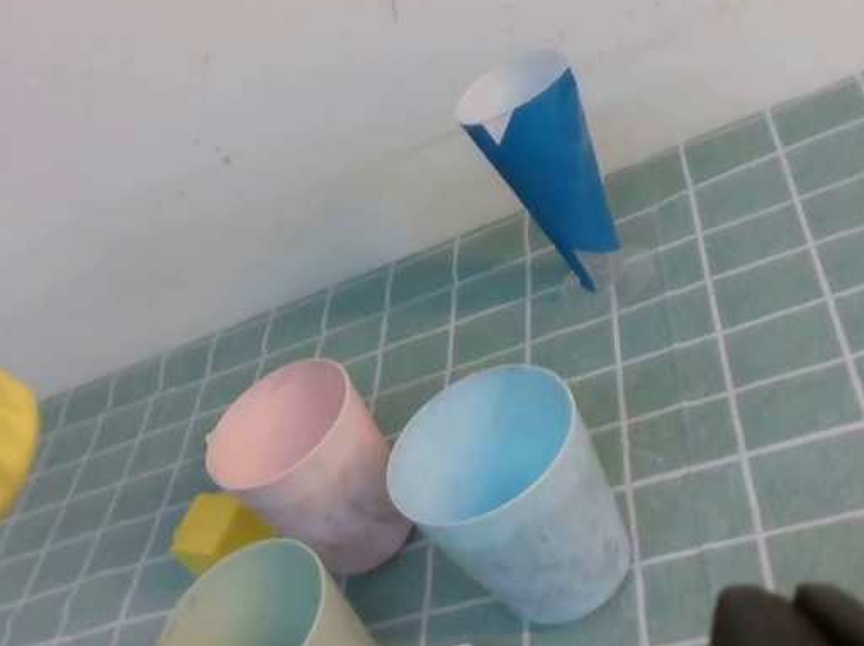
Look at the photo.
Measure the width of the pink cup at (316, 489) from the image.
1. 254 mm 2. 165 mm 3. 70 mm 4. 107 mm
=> 3.
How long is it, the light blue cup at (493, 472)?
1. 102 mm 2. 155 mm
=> 1.
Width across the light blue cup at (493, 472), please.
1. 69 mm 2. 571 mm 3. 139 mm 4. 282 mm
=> 1.
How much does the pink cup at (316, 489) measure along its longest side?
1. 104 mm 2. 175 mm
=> 1.
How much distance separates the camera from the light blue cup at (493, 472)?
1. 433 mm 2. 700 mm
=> 1.
